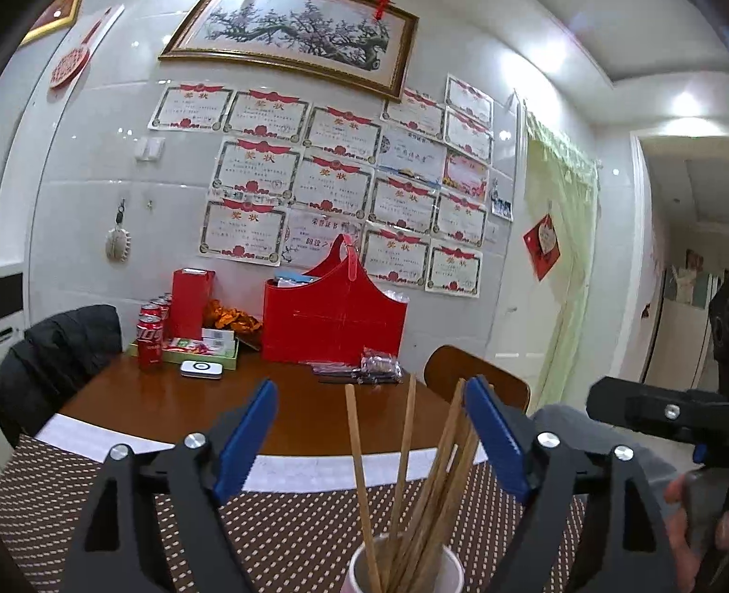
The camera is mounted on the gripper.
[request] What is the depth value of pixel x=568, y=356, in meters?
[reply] about 1.66 m
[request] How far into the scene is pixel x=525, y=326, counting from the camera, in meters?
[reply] about 1.54 m
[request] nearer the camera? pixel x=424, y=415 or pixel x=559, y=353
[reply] pixel x=424, y=415
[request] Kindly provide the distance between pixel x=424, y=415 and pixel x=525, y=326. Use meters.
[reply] about 1.26 m
